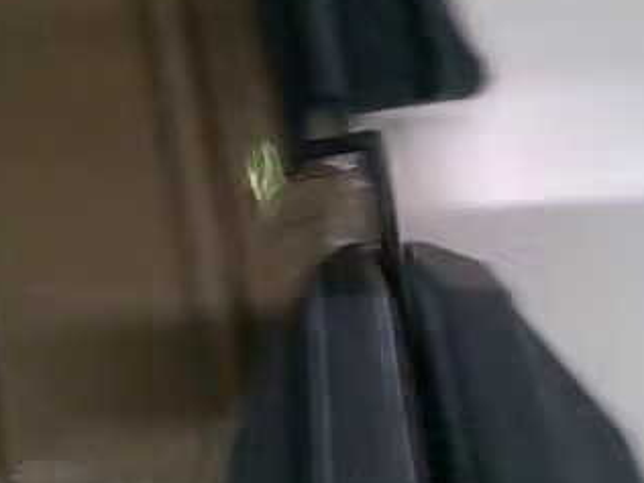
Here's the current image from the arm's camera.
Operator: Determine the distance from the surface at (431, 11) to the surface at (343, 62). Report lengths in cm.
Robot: 1.8 centimeters
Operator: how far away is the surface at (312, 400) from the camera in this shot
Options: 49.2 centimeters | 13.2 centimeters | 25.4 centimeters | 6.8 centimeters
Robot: 6.8 centimeters
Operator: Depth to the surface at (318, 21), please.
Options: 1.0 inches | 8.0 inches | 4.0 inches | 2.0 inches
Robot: 4.0 inches
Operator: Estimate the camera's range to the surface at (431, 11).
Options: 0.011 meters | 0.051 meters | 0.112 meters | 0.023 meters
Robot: 0.112 meters
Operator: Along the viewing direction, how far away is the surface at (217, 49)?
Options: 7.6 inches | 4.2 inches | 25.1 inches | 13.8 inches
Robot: 4.2 inches
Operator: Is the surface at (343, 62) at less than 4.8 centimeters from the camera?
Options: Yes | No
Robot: No
